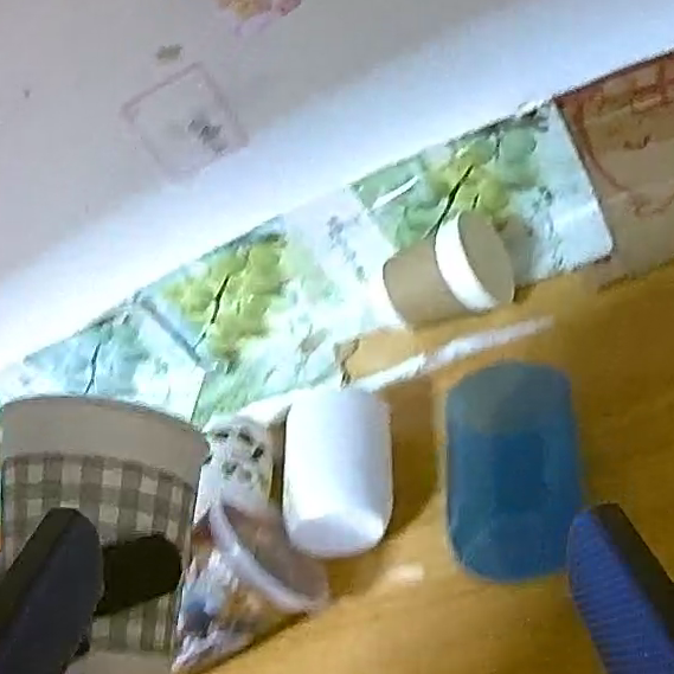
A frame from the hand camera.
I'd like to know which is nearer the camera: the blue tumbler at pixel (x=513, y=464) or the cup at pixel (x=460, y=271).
The blue tumbler
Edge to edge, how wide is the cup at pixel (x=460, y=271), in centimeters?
Approximately 6 cm
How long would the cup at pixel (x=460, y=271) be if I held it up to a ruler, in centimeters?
Approximately 9 cm
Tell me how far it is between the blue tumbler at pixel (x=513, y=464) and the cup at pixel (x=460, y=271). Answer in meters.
Approximately 0.16 m
